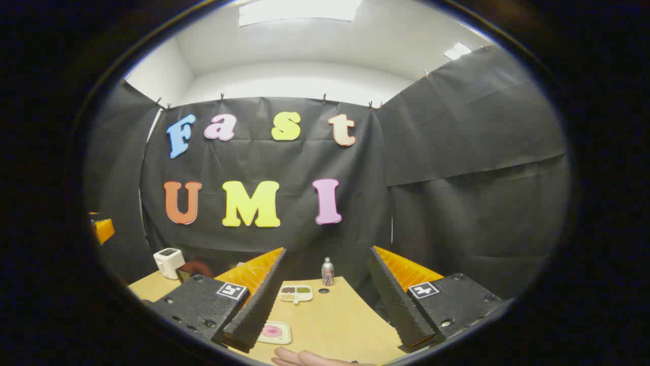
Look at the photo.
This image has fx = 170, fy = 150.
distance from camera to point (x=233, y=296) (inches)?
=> 2.4in
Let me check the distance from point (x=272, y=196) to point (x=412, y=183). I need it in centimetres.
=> 85.3cm
